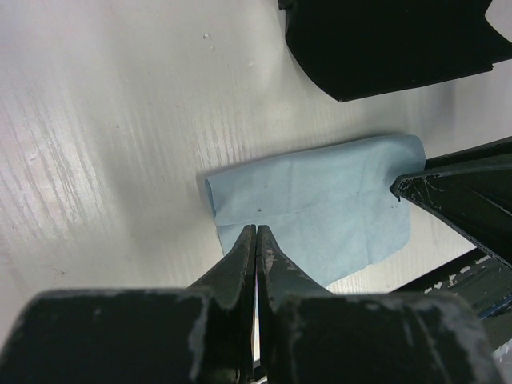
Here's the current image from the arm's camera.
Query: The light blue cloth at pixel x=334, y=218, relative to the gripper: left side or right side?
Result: Hmm, right.
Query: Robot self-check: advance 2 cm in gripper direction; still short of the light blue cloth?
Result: yes
